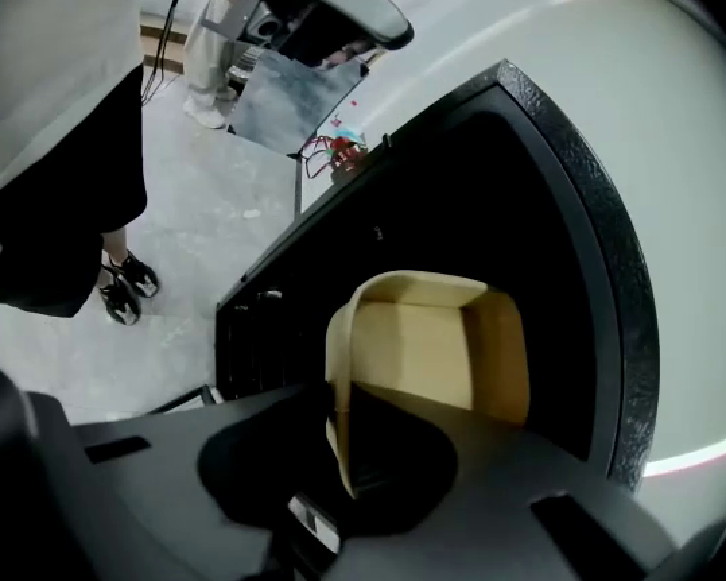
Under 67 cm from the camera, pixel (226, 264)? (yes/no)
no
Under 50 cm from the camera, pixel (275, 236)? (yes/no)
no
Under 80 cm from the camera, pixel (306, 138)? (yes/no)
no
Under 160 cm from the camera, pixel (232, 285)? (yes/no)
yes
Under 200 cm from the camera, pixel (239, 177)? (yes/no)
yes
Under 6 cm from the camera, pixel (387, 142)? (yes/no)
no
